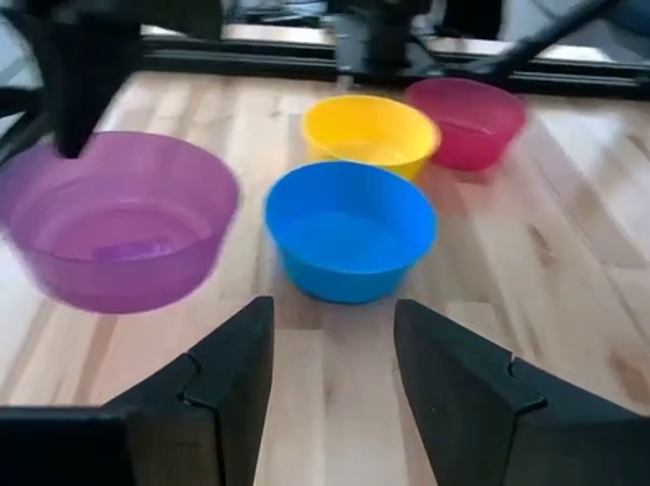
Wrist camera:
**Question:** Does aligning the hand with the purple bowl near (x=161, y=204) involve moving right?
**Answer:** no

**Question:** in the cam frame, jaws up or down toward the yellow bowl near (x=369, y=130)
Use a full sentence.
**Answer:** To be aimed dead at the yellow bowl near (x=369, y=130), I should move in my camera view up.

**Question:** Give the along-axis distance from the fingertip plane to the blue bowl near (x=348, y=213). Use a full sentence.
**Answer:** The blue bowl near (x=348, y=213) lies ahead of the gripper tips, along the gripper axis, by 26.9 cm.

**Question:** side-to-side offset of the yellow bowl near (x=369, y=130) from fingertips
Use a full sentence.
**Answer:** Measured left/right from the fingertips, the yellow bowl near (x=369, y=130) sits 6.0 cm to the right.

**Question:** Find the left/right offset of the blue bowl near (x=348, y=213) relative to the tips of the gripper. Use a full sentence.
**Answer:** Measured left/right from the fingertips, the blue bowl near (x=348, y=213) sits 3.1 cm to the right.

